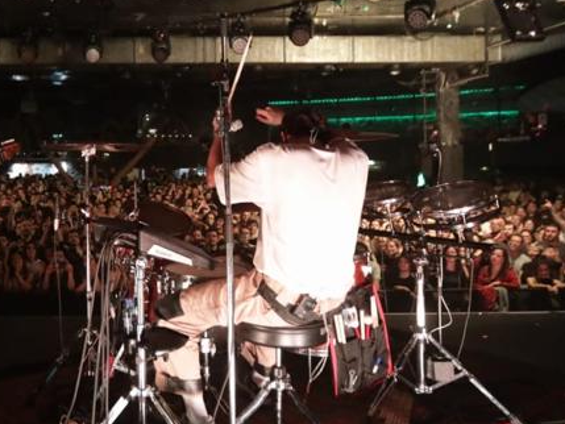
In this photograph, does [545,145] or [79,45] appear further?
[545,145]

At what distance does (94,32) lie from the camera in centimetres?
887

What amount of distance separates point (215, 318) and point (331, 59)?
8.81 meters

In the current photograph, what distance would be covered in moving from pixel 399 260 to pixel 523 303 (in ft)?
4.77

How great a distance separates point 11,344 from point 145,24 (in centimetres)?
629

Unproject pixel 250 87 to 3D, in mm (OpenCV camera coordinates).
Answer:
(-1014, -3843, 18234)

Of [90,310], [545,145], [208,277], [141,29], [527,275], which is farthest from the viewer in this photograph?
[545,145]

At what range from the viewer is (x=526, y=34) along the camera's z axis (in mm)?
7787

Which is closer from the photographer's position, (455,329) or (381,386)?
(381,386)

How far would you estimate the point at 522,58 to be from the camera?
52.6 feet

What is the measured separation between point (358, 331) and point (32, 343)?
343 cm

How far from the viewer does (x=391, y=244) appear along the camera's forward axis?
32.1ft

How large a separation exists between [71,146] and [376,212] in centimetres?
193

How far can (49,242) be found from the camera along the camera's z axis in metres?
7.91

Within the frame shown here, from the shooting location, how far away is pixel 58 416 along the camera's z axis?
3080 mm

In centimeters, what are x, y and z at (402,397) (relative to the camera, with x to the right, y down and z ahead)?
(59, 97, 359)

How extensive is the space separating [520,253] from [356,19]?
4.60 meters

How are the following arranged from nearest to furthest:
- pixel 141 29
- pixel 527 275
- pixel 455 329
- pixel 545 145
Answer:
pixel 455 329 < pixel 527 275 < pixel 141 29 < pixel 545 145

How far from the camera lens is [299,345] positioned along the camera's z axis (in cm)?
281

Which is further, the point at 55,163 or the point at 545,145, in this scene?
the point at 545,145

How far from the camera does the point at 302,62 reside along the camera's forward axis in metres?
11.2

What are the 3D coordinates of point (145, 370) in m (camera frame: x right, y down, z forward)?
(-0.63, 0.71, 2.69)

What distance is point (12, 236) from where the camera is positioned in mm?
8147
